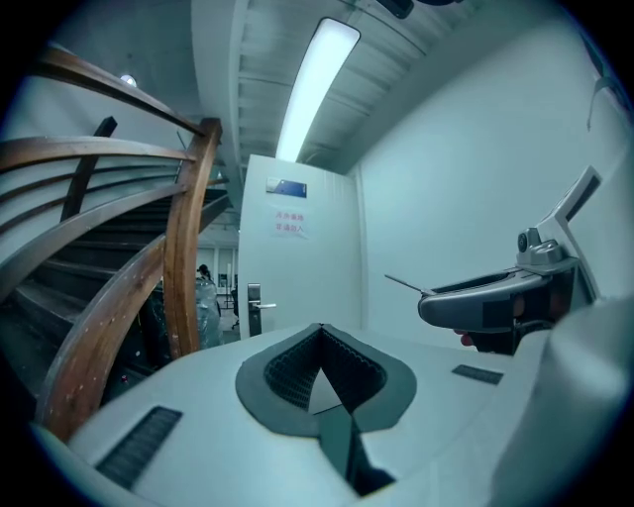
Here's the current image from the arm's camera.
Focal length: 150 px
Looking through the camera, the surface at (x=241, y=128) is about 109.3 centimetres away.
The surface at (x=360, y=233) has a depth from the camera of 114.2 centimetres.
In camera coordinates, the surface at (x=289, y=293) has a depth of 89.2 centimetres.
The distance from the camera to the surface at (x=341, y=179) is 114.1 centimetres.
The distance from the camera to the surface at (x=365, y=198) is 110.3 centimetres.
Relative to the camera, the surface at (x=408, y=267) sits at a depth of 77.1 centimetres.
